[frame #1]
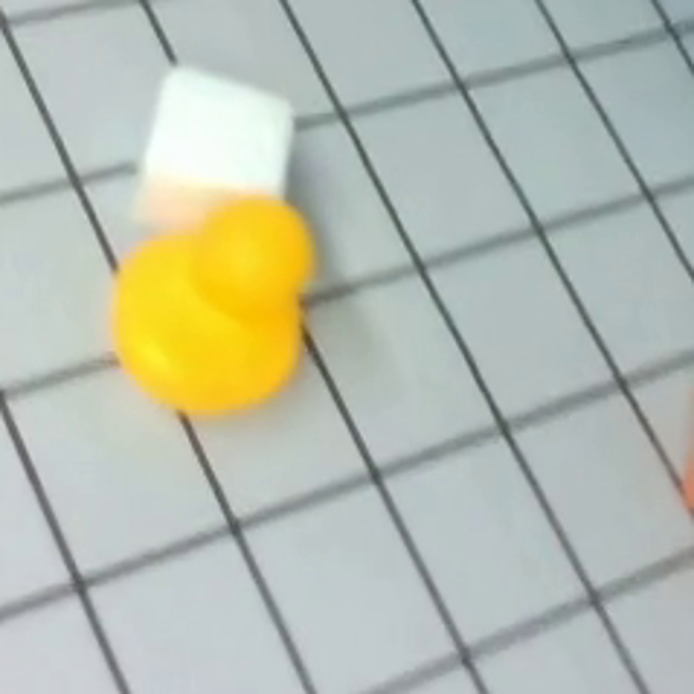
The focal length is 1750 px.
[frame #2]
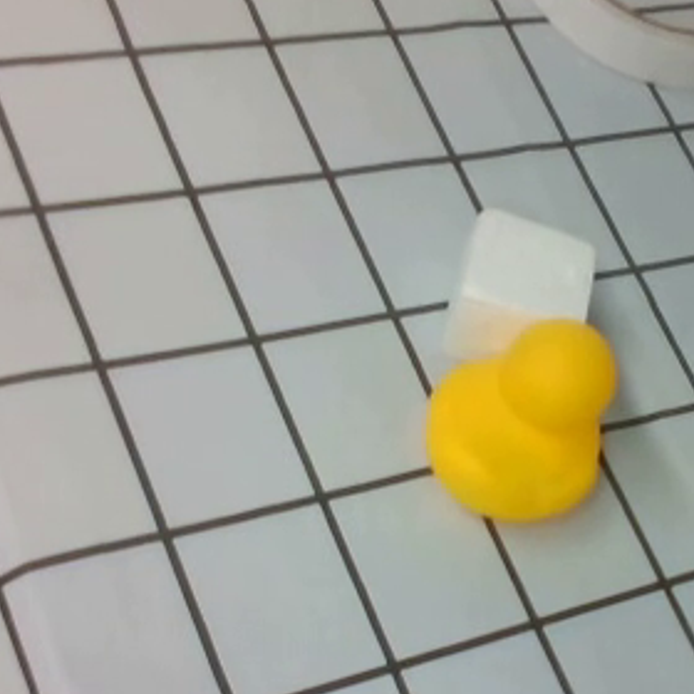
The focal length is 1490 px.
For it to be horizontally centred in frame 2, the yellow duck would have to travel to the left.
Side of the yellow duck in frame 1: left.
